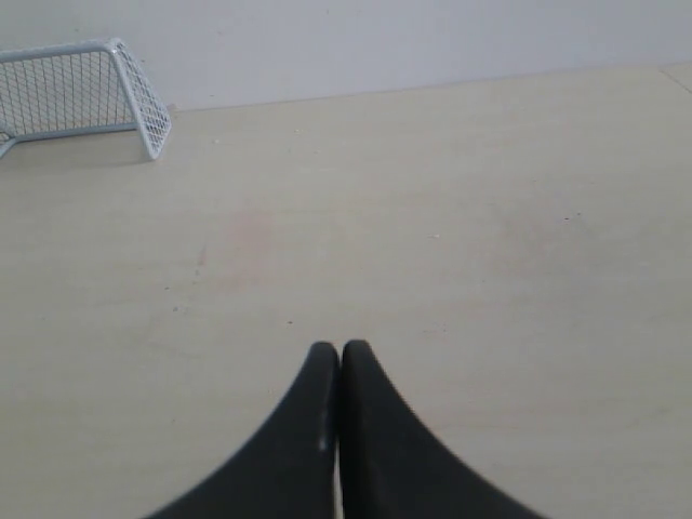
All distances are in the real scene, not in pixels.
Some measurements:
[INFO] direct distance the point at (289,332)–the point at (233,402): 5.9 centimeters
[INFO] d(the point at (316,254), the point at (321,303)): 5.6 centimeters
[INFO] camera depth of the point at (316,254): 41.3 centimeters
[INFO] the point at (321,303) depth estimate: 36.8 centimeters
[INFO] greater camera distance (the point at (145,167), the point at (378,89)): The point at (378,89)
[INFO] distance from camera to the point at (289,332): 34.8 centimeters
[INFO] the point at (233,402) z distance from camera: 30.9 centimeters
